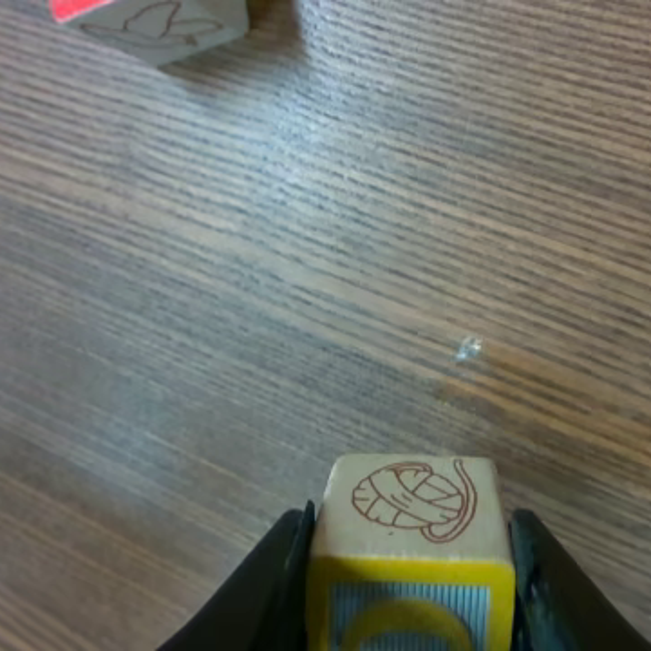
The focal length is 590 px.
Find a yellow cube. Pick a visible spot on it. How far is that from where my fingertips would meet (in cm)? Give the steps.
Where the fingertips would meet: pixel (411, 538), depth ≈ 9.5 cm
Yellow cube: pixel (411, 563), depth ≈ 7.8 cm
Forward = object depth - fingertip depth = 7.8 - 9.5 = -1.7 cm
Right of the fingertips ≈ 0.0 cm
Down from the fingertips ≈ -0.3 cm
Distance = √(forward² + right² + down²) = √((-1.7)² + 0.0² + (-0.3)²) = 1.7 cm
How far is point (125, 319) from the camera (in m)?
0.162
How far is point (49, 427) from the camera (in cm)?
17.4
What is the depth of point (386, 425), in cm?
14.4
